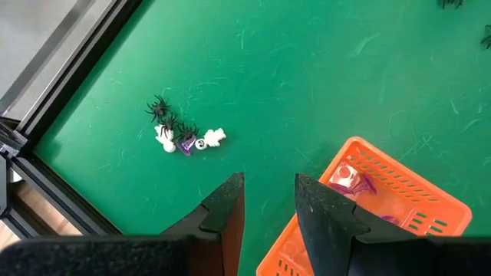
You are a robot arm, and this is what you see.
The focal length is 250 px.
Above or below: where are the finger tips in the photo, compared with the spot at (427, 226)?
above
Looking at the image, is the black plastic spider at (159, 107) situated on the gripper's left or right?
left
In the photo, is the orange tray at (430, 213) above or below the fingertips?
below
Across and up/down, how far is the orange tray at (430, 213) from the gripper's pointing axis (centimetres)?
15.9 cm right, 8.6 cm down
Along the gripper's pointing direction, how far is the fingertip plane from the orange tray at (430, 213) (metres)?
approximately 0.094 m
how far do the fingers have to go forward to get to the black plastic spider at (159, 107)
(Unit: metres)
approximately 0.205 m
